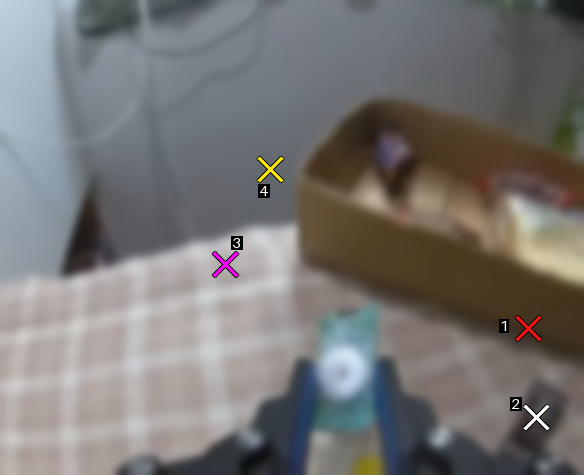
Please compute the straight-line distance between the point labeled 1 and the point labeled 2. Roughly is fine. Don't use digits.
six centimetres
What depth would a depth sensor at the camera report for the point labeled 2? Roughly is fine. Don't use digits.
fourteen centimetres
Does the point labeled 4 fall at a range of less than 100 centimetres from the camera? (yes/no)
yes
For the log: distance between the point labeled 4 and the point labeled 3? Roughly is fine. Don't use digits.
forty-eight centimetres
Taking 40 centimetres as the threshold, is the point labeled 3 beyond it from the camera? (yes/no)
no
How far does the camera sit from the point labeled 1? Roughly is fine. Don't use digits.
nineteen centimetres
